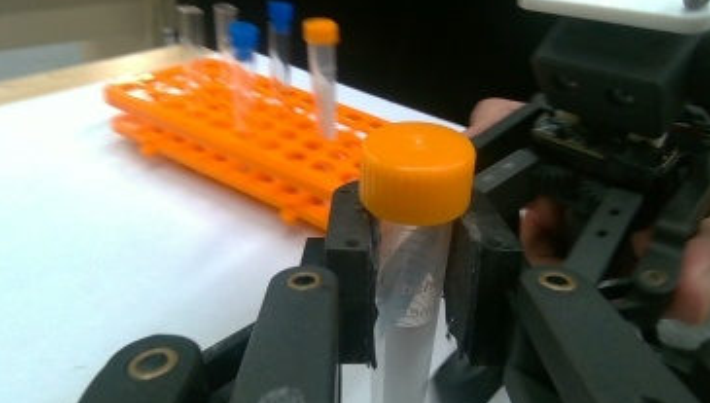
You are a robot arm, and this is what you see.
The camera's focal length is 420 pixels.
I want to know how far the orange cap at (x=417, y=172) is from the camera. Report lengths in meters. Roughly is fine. Somewhere near 0.07 meters.
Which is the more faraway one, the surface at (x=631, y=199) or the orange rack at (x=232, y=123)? The orange rack at (x=232, y=123) sits farther back.
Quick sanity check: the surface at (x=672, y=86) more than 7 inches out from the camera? no
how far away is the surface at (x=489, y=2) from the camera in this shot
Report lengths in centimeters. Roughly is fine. Approximately 96 centimeters.
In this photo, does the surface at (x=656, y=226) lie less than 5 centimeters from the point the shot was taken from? no
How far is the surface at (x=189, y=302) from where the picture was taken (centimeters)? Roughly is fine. That's 24 centimeters.
